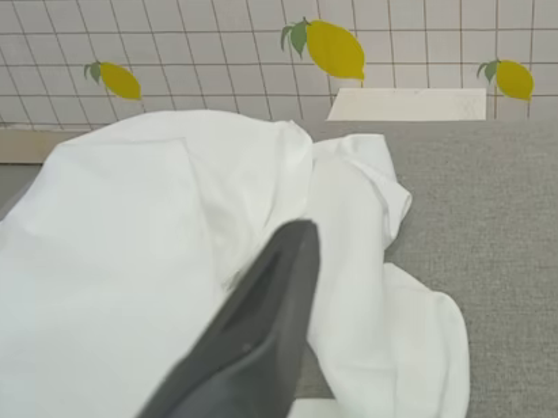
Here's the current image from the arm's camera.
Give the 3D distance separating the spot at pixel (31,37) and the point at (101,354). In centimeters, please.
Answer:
Approximately 96.8 cm.
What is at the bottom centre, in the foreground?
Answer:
It is a dark gripper finger.
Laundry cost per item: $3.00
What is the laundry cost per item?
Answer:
The laundry cost is $3.00 per item.
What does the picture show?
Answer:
A dark gripper finger reaches over crumpled white fabric on a grey surface, with a lemon-patterned grid panel behind it.
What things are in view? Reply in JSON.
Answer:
["white fabric", "dark gripper finger", "grey surface", "lemon-patterned grid panel", "strip of pale tape"]
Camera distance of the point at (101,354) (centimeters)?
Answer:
Approximately 24.6 cm.
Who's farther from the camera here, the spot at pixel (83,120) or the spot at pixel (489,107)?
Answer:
The spot at pixel (83,120).
